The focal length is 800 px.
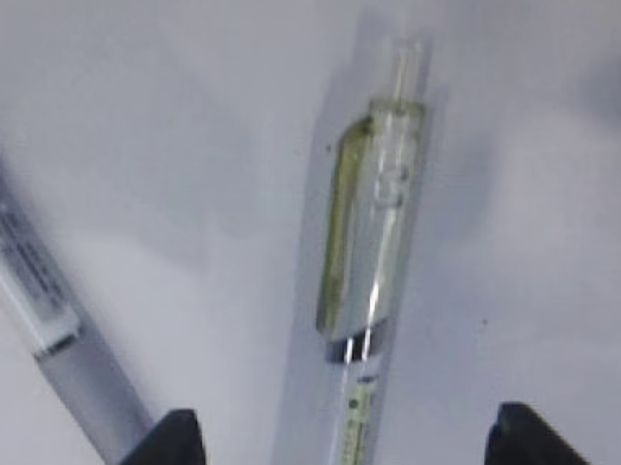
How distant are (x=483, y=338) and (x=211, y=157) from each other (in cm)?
6.8

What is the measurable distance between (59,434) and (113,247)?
47 millimetres

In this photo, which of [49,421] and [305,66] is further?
[49,421]

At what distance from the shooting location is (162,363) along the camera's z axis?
0.176 m

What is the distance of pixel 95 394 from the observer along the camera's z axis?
0.173 metres

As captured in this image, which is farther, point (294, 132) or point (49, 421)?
point (49, 421)

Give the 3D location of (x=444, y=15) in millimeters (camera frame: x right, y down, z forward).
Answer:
(25, -41, 152)

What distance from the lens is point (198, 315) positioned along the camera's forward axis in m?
0.172

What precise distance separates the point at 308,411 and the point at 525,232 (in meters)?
0.061

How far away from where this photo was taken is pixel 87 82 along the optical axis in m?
0.161

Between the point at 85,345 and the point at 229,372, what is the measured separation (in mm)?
31

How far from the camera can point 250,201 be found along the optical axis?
16.4 cm

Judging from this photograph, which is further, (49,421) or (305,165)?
(49,421)

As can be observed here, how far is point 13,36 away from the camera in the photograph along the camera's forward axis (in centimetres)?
16.0

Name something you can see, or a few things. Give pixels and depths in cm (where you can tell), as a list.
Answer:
- clear yellow-green pen (369, 276)
- grey pen (4, 261): 16.5 cm

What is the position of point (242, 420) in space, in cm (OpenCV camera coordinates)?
(-1.5, 4.2, 17.8)

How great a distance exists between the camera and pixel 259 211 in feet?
0.541

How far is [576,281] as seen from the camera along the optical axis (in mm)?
163
